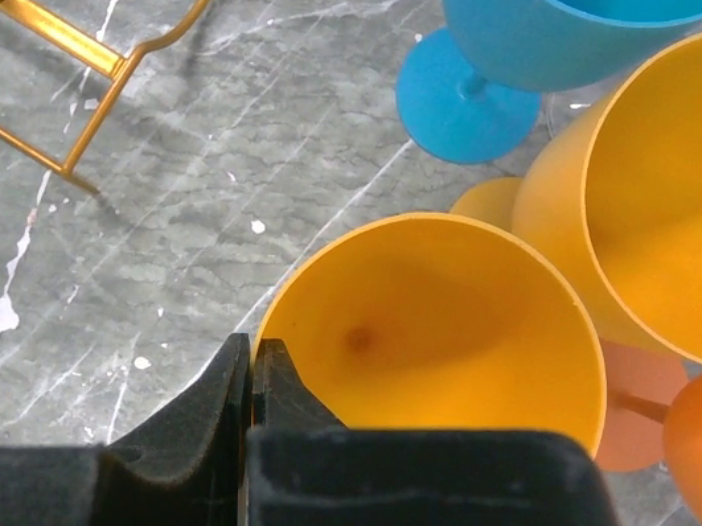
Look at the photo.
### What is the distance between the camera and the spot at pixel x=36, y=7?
Estimated at 24.9 centimetres.

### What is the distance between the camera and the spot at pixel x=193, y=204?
Estimated at 29.6 centimetres.

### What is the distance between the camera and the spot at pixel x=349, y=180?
Estimated at 30.4 centimetres.

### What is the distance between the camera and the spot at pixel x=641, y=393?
Estimated at 30.8 centimetres.

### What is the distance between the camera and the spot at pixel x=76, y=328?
Estimated at 28.7 centimetres.

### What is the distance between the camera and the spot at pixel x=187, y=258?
Estimated at 29.4 centimetres.

